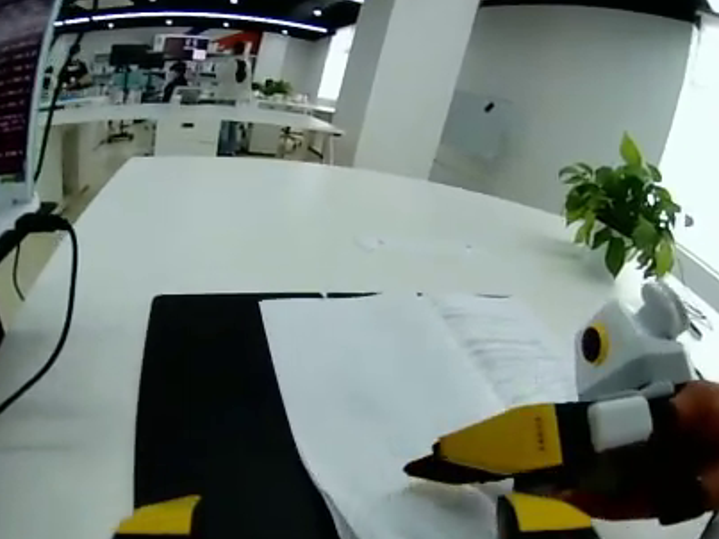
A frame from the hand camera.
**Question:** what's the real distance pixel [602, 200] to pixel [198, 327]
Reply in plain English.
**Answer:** approx 37.2 inches

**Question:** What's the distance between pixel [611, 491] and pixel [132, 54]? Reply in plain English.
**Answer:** My estimate is 236.8 inches.

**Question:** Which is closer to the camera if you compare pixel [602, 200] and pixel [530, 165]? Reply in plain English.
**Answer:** It looks like pixel [602, 200] is nearer.

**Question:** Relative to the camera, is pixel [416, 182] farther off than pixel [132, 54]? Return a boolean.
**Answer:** false

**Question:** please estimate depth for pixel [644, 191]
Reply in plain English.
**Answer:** Its depth is about 30.2 inches.

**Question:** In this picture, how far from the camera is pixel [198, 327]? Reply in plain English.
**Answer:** 12.6 inches from the camera.

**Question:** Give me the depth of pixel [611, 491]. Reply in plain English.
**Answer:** Looks like 5.8 inches.

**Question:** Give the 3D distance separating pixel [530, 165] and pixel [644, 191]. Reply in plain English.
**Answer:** ~89.5 inches

